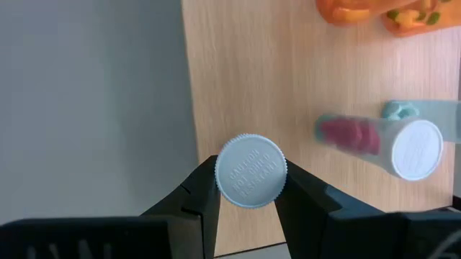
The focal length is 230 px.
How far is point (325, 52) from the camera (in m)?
0.147
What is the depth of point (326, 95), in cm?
15.0
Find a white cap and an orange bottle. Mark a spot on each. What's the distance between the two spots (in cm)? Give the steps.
White cap: at (250, 169), depth ~ 8.5 cm
Orange bottle: at (428, 15), depth ~ 14.6 cm
Gap across the image ~ 14.7 cm
Depth gap = 14.6 - 8.5 = 6.1 cm
Total distance = sqrt(gap across the image**2 + depth gap**2) = sqrt(14.7**2 + 6.1**2) = 15.9 cm
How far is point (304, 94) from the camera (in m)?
0.147
